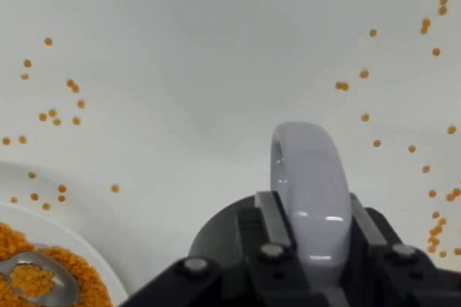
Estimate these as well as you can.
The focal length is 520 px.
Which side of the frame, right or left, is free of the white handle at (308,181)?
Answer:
Left
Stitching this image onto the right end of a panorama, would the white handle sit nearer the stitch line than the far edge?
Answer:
No
